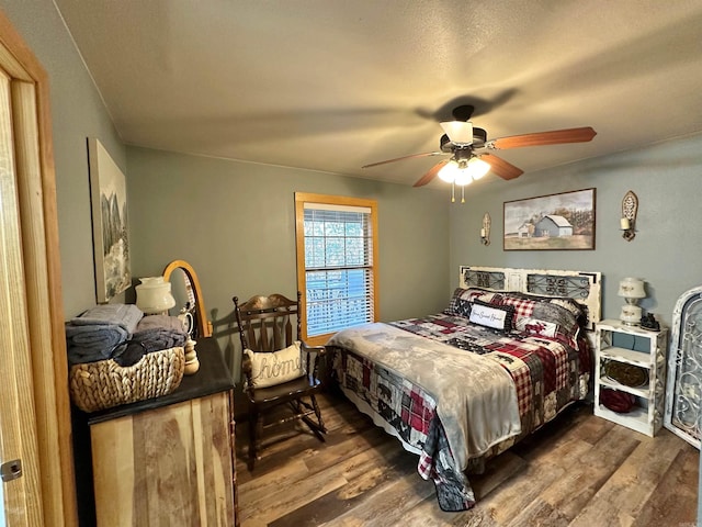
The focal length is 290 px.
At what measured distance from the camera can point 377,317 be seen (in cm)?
342

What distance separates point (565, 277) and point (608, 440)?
4.70 ft

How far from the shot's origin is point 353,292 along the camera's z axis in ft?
11.1

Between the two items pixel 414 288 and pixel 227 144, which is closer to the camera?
pixel 227 144

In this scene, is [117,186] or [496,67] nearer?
[496,67]

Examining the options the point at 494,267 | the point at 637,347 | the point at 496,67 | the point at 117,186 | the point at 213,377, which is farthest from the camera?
the point at 494,267

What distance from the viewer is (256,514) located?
162 cm

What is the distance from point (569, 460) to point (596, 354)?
1.04m

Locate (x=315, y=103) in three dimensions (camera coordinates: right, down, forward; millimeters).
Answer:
(-202, -906, 1629)

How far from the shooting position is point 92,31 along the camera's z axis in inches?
42.3

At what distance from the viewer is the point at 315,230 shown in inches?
121

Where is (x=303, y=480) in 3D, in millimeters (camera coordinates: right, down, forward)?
(-307, 1393, 1845)

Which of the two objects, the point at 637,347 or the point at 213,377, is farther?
the point at 637,347

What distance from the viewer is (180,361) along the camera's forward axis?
986mm

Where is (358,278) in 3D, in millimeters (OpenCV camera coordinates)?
(84, 175, 3393)

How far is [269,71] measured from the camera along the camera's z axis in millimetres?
1339

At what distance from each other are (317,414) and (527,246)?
2783mm

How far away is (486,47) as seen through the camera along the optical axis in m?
1.20

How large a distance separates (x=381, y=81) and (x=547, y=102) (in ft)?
3.30

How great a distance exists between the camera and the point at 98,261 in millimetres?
1320

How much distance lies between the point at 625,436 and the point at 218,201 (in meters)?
3.79

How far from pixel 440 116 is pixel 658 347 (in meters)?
2.41

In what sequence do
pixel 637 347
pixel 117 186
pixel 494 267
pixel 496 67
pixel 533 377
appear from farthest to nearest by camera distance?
1. pixel 494 267
2. pixel 637 347
3. pixel 533 377
4. pixel 117 186
5. pixel 496 67
